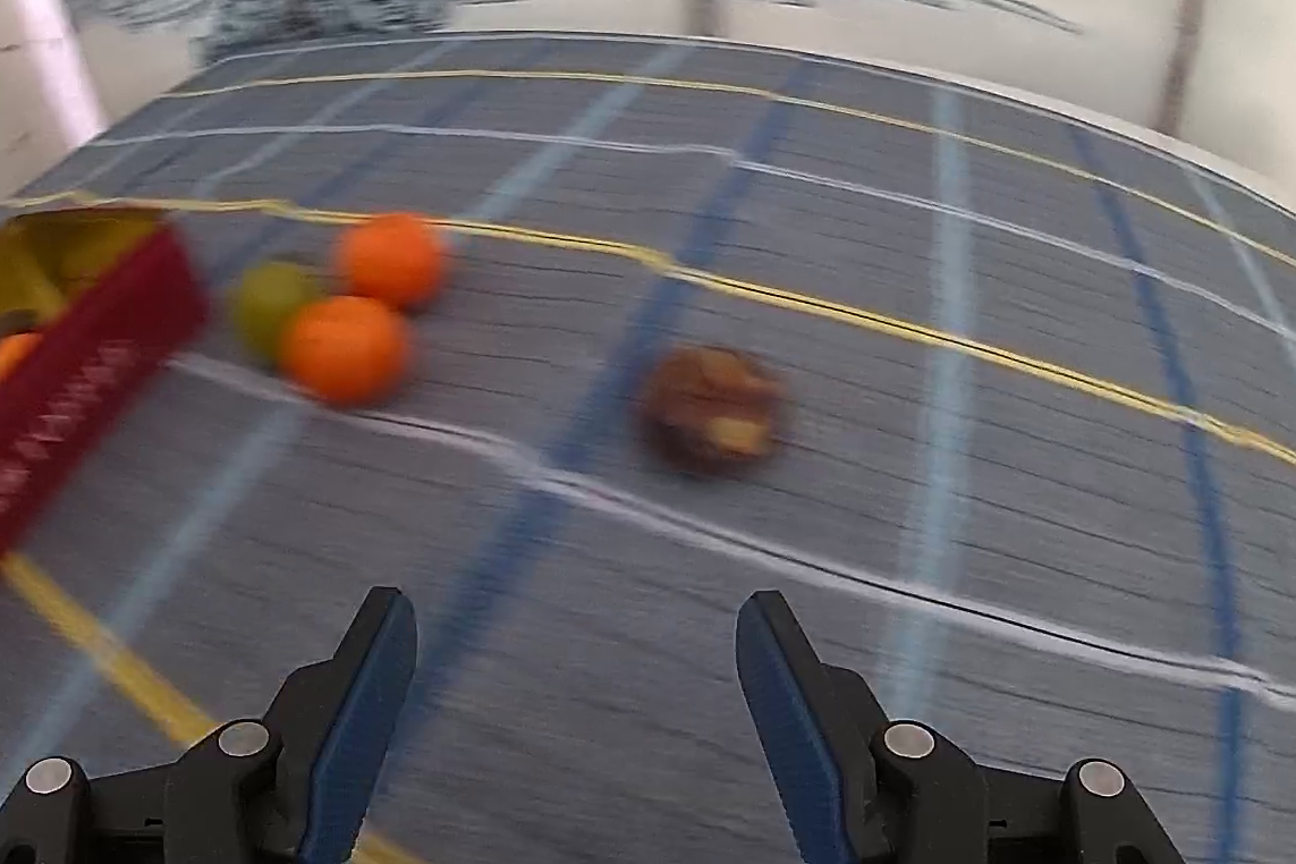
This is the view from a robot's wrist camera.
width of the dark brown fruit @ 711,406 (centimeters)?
~3.9 centimeters
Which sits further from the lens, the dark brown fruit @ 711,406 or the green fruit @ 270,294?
the green fruit
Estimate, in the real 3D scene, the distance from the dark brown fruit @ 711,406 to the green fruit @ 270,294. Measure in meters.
~0.155 meters
